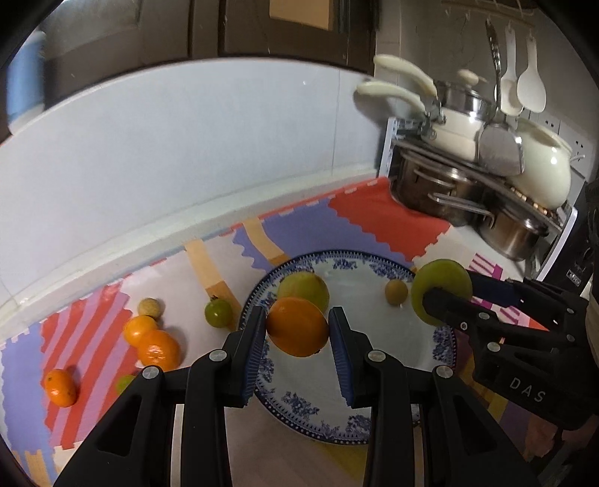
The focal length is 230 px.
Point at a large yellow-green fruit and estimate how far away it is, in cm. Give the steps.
Pixel: (304, 284)
Endpoints: (281, 281), (329, 296)
Span in pixels = sqrt((329 - 281)^2 + (296 - 281)^2) = 50 px
Physical span ≈ 4.4 cm
Depth = focal length * physical span / span in pixels = 230 * 4.4 / 50 = 20.2 cm
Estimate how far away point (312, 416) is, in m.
0.141
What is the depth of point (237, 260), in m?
0.286
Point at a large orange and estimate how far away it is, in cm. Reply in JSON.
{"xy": [296, 325], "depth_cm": 10.6}
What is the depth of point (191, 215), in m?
0.276
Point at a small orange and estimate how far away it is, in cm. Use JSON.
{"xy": [159, 349], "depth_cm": 15.4}
